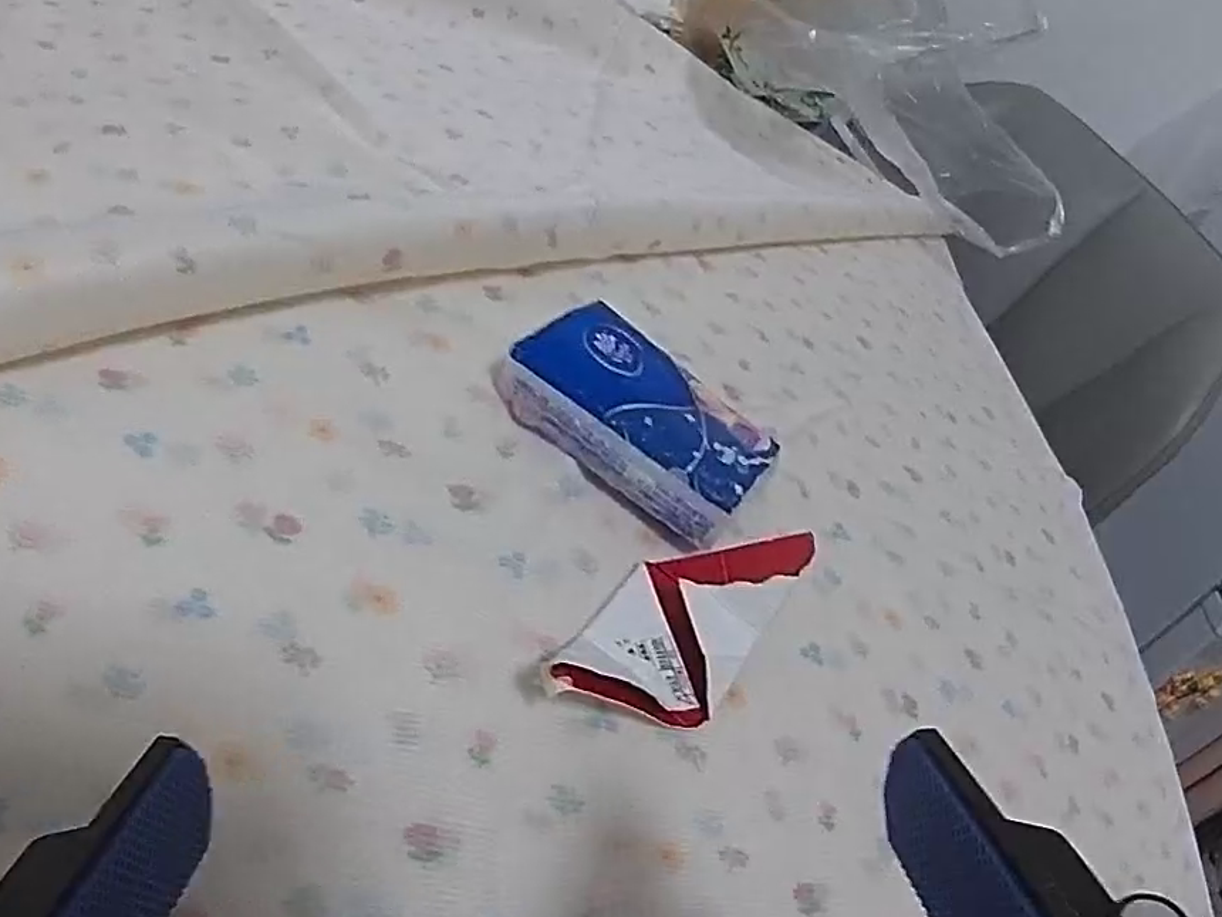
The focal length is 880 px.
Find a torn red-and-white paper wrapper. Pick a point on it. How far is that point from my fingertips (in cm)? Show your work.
Where the fingertips would meet: at (540, 729), depth: about 13.1 cm
Torn red-and-white paper wrapper: at (681, 626), depth: about 20.8 cm
Forward = object depth - fingertip depth = 20.8 - 13.1 = 7.7 cm
Right of the fingertips: about 3.4 cm
Down from the fingertips: about -0.5 cm
Total distance = sqrt(forward^2 + right^2 + down^2) = sqrt(7.7^2 + 3.4^2 + (-0.5)^2) = 8.4 cm
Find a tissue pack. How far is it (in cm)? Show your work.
Pixel: (586, 383)
Opposite edges: (528, 335), (738, 504)
Size in the image = sqrt((738 - 528)^2 + (504 - 335)^2) = 270 px
Actual size: about 7.2 cm
Distance = focal length * actual size / size in the image = 880 * 7.2 / 270 = 23.5 cm
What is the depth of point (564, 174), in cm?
35.4
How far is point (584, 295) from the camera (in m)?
0.30
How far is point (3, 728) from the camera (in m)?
0.13
